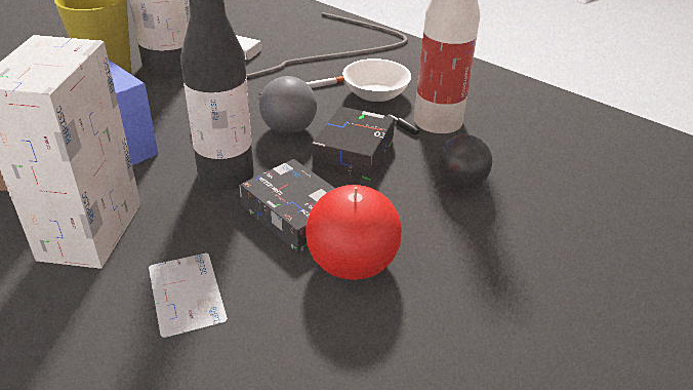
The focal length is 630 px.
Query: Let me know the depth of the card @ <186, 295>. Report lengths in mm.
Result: 541
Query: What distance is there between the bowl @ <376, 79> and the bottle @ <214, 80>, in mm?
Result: 314
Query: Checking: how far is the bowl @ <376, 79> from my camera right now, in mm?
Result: 843
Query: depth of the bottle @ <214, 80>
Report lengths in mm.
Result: 579
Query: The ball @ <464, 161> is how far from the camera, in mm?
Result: 633
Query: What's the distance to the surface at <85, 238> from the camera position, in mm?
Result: 542
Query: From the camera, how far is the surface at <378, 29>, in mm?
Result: 983
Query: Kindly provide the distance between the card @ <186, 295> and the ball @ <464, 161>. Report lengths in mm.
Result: 298
